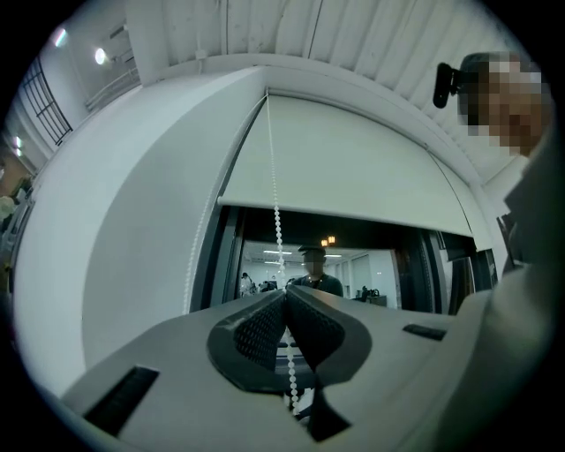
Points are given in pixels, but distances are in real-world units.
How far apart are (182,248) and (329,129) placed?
756mm

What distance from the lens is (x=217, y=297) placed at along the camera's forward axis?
291 millimetres

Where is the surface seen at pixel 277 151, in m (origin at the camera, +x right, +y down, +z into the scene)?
(-0.012, -0.256, 0.429)

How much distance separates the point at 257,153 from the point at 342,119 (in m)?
0.645

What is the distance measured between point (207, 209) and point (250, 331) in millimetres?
320

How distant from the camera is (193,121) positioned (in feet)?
0.626

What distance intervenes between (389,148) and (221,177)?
885 millimetres

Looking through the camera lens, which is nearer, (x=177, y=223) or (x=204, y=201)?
(x=177, y=223)

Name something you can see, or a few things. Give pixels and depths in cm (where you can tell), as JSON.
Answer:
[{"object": "chain", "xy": [279, 236]}, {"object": "blind", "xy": [354, 169], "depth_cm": 43.8}]

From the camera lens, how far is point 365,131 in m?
0.617

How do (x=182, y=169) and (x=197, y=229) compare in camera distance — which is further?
(x=197, y=229)

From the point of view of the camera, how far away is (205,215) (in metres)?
0.305

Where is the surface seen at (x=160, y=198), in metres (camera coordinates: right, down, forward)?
(-0.183, -0.040, 0.159)

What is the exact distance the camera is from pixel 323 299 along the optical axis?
3.06 inches

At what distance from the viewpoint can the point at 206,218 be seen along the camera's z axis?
31.0 cm

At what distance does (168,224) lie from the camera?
18.3 cm

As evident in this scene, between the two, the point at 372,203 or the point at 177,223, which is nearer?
the point at 177,223

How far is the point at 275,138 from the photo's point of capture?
0.465 meters
